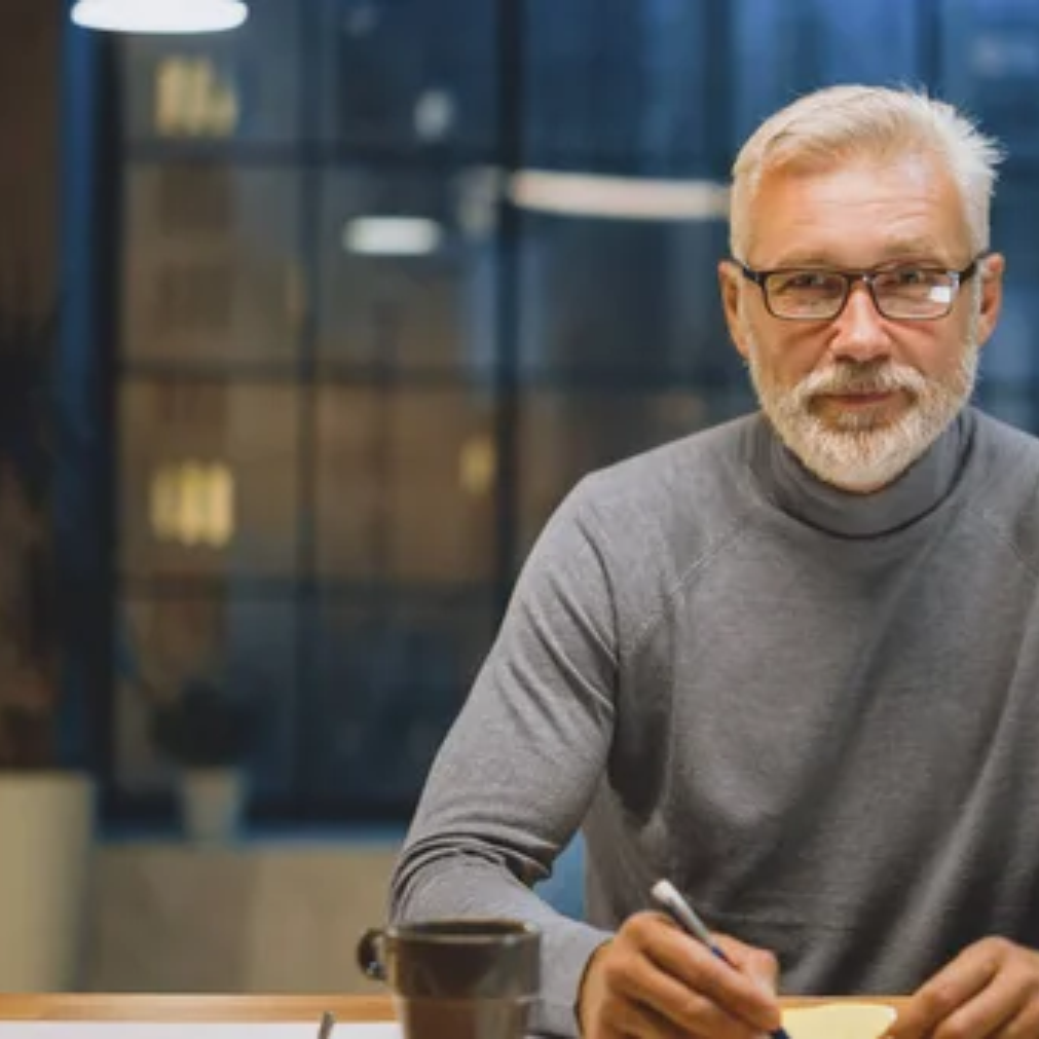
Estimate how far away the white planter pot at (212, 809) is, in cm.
518.4
